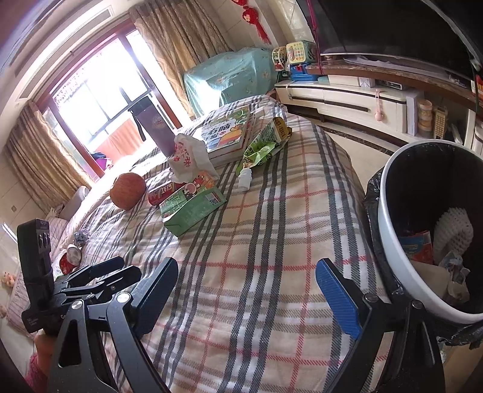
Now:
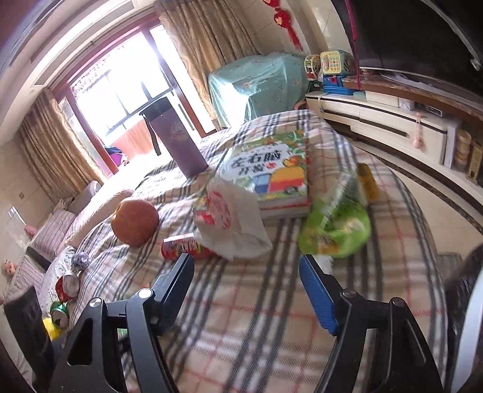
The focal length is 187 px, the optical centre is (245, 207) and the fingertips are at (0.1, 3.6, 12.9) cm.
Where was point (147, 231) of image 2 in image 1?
[138, 194]
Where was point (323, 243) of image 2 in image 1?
[245, 163]
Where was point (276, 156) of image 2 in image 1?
[227, 127]
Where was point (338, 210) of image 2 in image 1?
[257, 145]
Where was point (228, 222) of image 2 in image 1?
[188, 160]
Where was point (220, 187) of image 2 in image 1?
[183, 139]
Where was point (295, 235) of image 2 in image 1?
[234, 169]
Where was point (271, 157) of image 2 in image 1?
[224, 128]
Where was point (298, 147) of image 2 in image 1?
[242, 119]
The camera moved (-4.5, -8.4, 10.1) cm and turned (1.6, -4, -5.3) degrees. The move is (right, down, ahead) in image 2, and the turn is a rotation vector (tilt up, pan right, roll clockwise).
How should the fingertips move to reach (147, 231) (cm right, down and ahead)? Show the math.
Match in image 1: (138, 194)
Lens distortion: too large to triangulate
Estimated depth ≈ 30.1 cm
Right of the camera ≈ -17.6 cm
Down from the camera ≈ 4.3 cm
Offset = (right, down, depth) − fingertips = (-17.6, 4.3, 30.1) − (0.1, 3.6, 12.9) = (-17.7, 0.7, 17.2) cm
Between the fingers? no
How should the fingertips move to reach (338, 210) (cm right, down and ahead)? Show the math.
Match in image 1: (257, 145)
Lens distortion: too large to triangulate
Estimated depth ≈ 16.0 cm
Right of the camera ≈ 8.8 cm
Down from the camera ≈ 0.2 cm
Offset = (right, down, depth) − fingertips = (8.8, 0.2, 16.0) − (0.1, 3.6, 12.9) = (8.7, -3.4, 3.1) cm
Between the fingers? no
